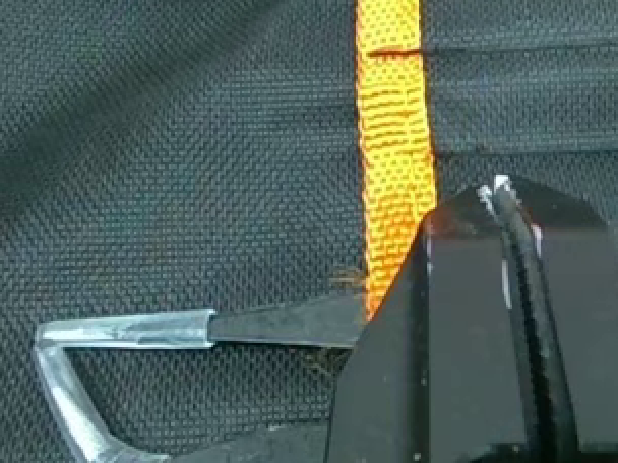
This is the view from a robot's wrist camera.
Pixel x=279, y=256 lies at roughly 108 millimeters from the camera.
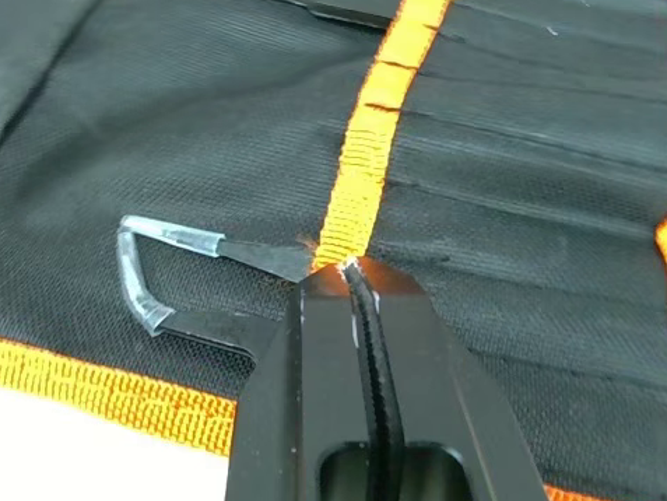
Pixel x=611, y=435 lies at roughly 92 millimeters from the camera.
